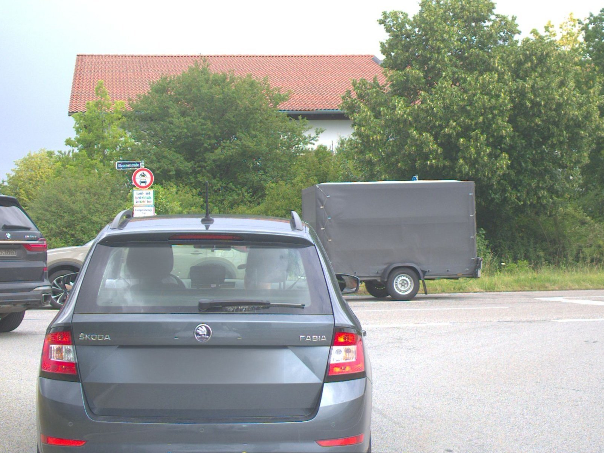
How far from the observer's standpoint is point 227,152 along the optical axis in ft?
137

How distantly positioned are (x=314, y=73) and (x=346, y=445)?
55.7 metres

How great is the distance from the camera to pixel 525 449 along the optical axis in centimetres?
823

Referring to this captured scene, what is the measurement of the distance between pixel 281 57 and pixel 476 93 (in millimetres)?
30298

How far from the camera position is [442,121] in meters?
35.5

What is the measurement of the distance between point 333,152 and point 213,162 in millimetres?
4212

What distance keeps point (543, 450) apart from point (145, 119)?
36.3 metres

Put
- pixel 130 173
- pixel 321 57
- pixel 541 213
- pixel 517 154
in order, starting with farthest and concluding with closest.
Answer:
pixel 321 57
pixel 130 173
pixel 541 213
pixel 517 154

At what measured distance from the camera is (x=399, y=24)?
124 ft

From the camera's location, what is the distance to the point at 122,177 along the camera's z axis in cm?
4205

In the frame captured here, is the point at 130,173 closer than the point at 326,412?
No

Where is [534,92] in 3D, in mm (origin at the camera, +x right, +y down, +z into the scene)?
(6432, -3684, 35780)

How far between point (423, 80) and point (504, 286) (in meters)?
9.81

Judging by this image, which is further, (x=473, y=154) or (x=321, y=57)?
(x=321, y=57)

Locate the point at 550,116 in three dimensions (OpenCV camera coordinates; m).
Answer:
(6.91, -3.03, 35.97)

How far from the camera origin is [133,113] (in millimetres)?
47514

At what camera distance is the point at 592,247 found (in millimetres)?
40293

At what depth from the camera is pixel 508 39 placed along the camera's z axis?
3766cm

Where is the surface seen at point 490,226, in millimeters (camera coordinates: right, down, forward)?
(3631, 3, 24872)

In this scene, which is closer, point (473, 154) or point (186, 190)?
point (473, 154)

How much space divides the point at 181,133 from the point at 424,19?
977cm

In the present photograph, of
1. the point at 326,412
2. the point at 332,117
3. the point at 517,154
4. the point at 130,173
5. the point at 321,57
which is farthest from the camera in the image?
the point at 321,57

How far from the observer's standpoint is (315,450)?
18.5ft
